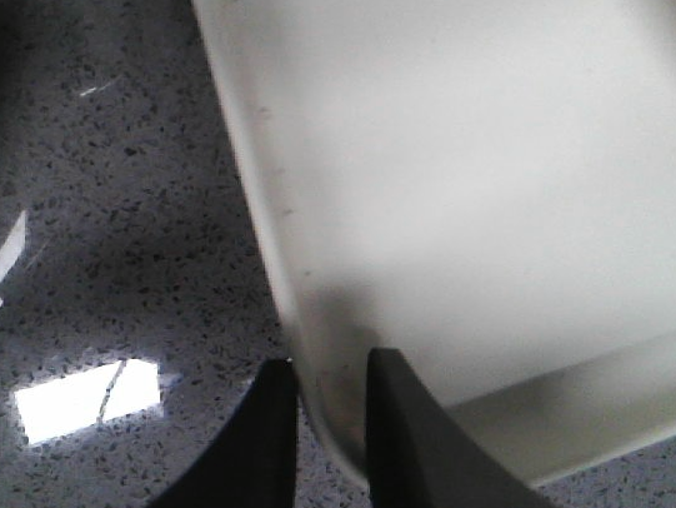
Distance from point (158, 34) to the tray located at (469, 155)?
4.3 inches
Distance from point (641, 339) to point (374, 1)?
3.7 inches
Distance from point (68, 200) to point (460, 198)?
4.7 inches
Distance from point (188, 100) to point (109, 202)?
1.5 inches
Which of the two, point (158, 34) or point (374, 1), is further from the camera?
Point (158, 34)
